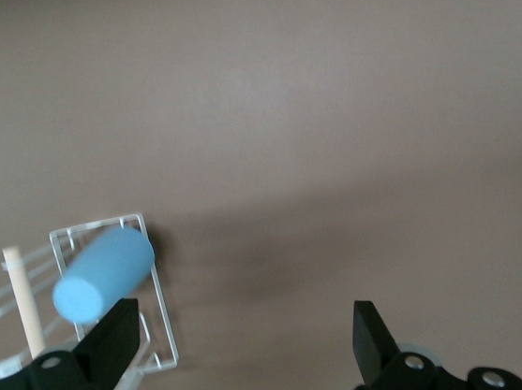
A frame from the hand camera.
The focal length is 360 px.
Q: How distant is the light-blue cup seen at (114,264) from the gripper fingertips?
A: 288 millimeters
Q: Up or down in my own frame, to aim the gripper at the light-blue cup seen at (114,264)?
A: down
